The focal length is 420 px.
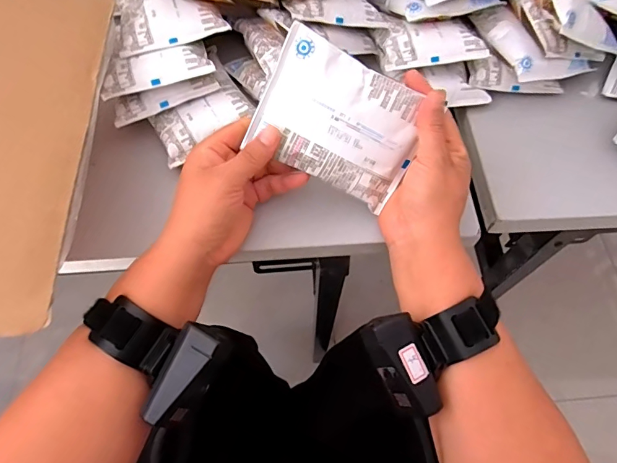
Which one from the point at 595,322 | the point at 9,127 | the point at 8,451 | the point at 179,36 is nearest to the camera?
the point at 8,451

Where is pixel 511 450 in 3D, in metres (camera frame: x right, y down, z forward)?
(0.133, 0.144, 0.277)

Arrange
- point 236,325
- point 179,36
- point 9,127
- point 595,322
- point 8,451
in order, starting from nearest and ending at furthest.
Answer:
point 8,451
point 9,127
point 179,36
point 236,325
point 595,322

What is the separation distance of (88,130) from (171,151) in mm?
78

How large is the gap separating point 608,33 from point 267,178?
363mm

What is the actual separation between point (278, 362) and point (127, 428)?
2.635ft

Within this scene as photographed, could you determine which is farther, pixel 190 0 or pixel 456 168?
pixel 190 0

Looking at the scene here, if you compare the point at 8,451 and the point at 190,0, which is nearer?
the point at 8,451

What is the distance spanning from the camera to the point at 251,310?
1.06 metres

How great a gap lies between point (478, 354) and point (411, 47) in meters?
0.28

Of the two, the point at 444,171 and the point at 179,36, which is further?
the point at 179,36

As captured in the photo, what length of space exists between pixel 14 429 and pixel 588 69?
0.58 metres

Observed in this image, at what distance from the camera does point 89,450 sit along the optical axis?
0.868 ft

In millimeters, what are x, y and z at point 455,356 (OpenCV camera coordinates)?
(102, 87, 294)

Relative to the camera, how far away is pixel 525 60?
39.7 cm

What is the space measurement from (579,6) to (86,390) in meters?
0.51

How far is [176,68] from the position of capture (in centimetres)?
37.4

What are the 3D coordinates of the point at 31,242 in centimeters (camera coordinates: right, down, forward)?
(-17.2, 0.7, 26.3)

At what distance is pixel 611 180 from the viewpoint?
41.3 centimetres

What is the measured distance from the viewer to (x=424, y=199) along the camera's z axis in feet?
1.01

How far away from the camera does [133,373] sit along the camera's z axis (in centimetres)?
28.5

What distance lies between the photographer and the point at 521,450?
0.28m

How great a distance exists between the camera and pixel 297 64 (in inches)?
12.27
